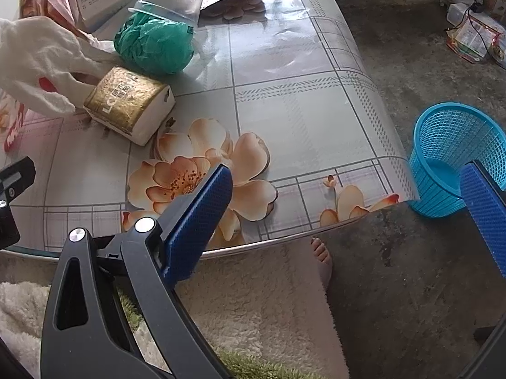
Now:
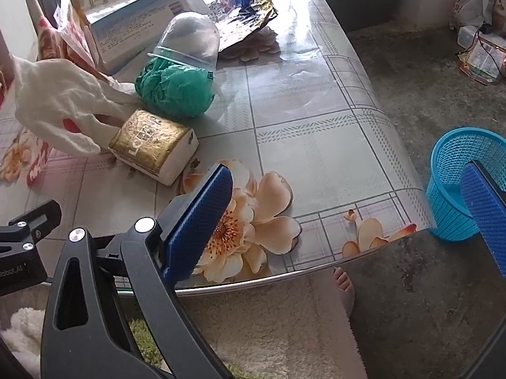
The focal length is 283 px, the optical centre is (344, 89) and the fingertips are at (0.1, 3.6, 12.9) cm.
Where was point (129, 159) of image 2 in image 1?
[103, 117]
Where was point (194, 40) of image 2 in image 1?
out of view
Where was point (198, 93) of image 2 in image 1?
[177, 48]
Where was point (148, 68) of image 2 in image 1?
[128, 24]
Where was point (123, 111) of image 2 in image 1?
[101, 69]
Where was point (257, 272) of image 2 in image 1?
[230, 239]
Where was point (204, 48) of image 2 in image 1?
[187, 5]
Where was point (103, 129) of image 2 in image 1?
[79, 88]
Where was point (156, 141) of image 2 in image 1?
[130, 98]
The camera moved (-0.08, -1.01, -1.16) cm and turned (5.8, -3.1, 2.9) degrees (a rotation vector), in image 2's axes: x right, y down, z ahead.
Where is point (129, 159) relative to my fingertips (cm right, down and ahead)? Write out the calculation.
Match in image 1: (103, 117)
Lens distortion: too large to triangulate
Depth by eye ≈ 18.6 cm
Right of the camera ≈ -18.5 cm
Down from the camera ≈ 6.1 cm
From the fingertips = (right, down, depth) − fingertips = (-18.5, 6.1, 18.6) − (0.1, 3.6, 12.9) = (-18.6, 2.5, 5.7) cm
Is that point where the fingertips would close? no
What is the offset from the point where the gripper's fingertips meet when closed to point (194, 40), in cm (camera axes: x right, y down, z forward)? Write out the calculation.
Match in image 1: out of view, so can't triangulate
Depth by eye ≈ 25.7 cm
Right of the camera ≈ -15.3 cm
Down from the camera ≈ -5.0 cm
From the fingertips = (right, down, depth) − fingertips = (-15.3, -5.0, 25.7) − (0.1, 3.6, 12.9) = (-15.4, -8.6, 12.8) cm
Is that point where the fingertips would close? no
